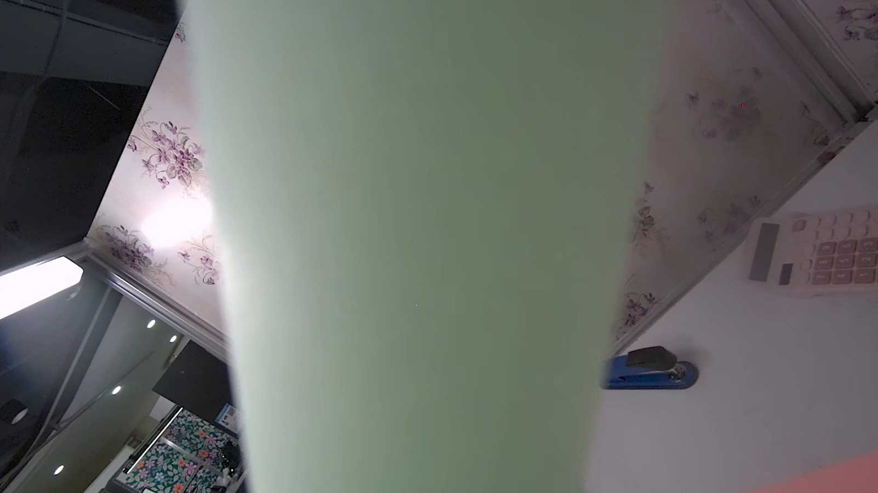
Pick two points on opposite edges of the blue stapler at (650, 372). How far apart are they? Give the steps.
True span ≈ 6.6 cm
Opposite edges: (650, 347), (651, 388)
Span in pixels = √((651 - 650)² + (388 - 347)²) = 41 px
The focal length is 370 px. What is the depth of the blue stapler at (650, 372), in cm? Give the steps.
Distance from the camera = focal length · true span / span in pixels = 370 · 6.6 / 41 = 59.6 cm
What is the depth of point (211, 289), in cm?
77.7
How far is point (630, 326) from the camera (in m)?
0.75
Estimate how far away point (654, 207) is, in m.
0.68
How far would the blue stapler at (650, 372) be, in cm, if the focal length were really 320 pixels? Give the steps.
Distance from the camera = focal length · true span / span in pixels = 320 · 6.6 / 41 = 51.5 cm
